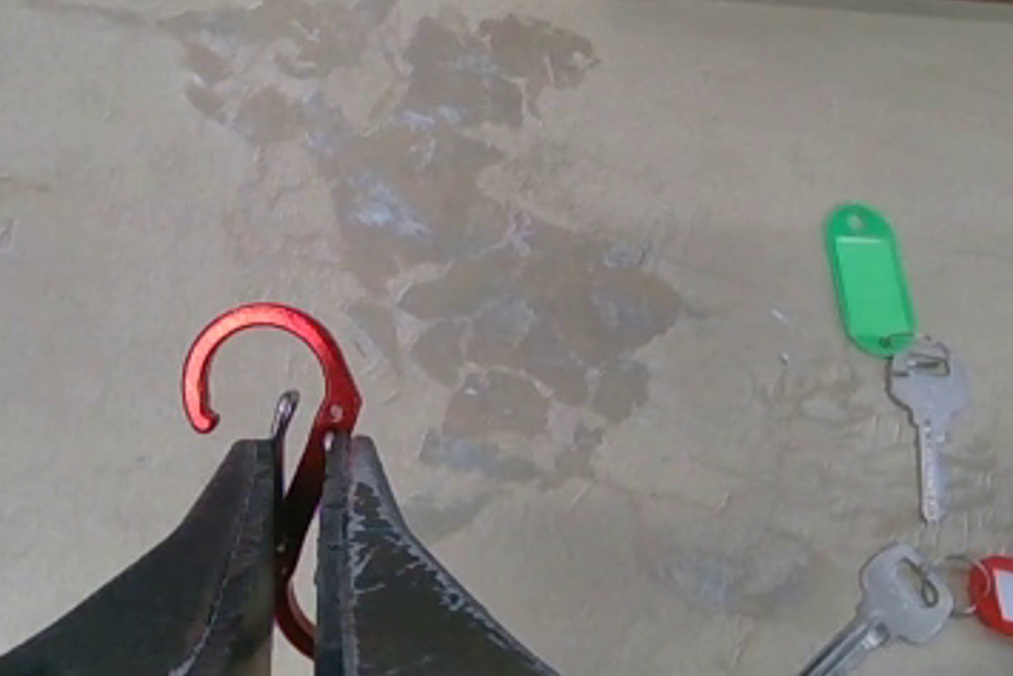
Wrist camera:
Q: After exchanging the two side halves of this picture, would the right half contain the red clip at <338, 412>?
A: yes
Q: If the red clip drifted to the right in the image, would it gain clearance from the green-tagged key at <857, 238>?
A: no
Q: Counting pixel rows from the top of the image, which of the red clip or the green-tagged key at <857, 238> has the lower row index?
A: the green-tagged key
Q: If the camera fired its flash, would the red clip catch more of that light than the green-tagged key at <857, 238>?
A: yes
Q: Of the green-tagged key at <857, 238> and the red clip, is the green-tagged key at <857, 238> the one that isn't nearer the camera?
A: yes
